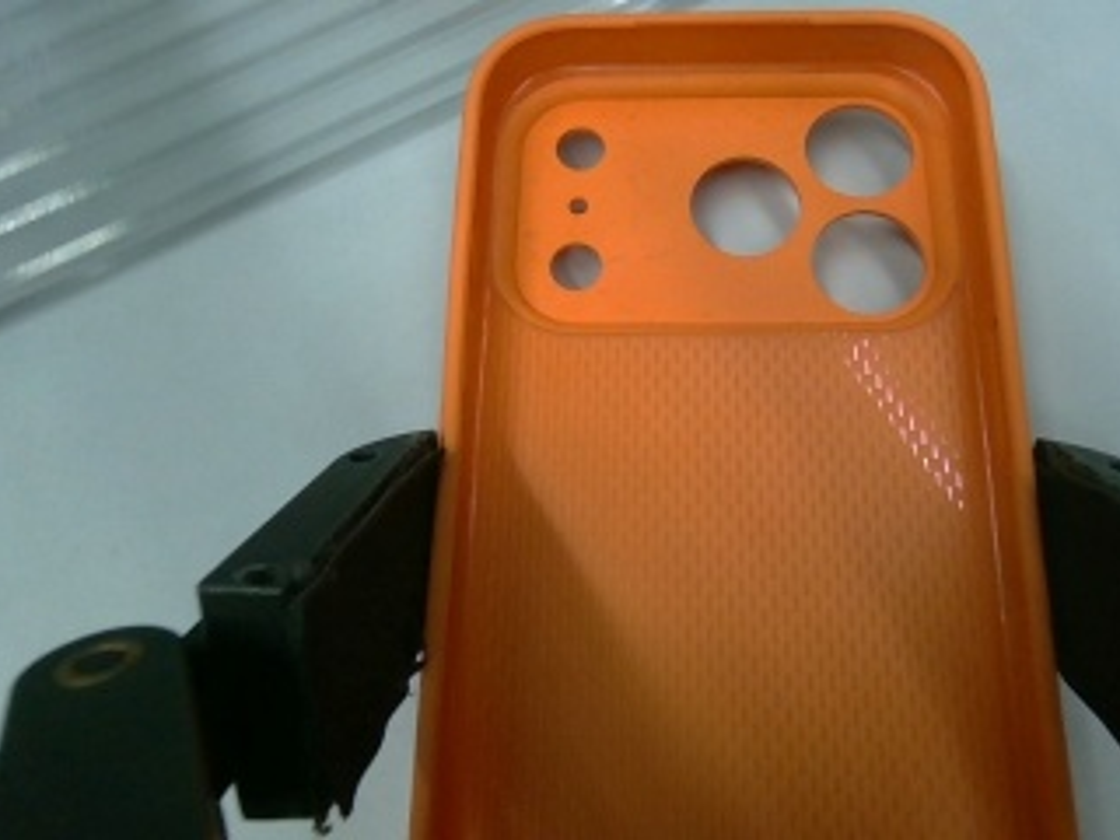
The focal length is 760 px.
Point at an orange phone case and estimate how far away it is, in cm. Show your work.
Position in the image: (740, 642)
Endpoints: (444, 423), (1025, 427)
Apparent size = √((1025 - 444)² + (427 - 423)²) = 581 px
Real size ≈ 6.6 cm
Distance from the camera = focal length · real size / apparent size = 760 · 6.6 / 581 = 8.6 cm
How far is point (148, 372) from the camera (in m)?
0.12
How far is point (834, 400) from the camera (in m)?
0.09
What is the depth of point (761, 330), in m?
0.10
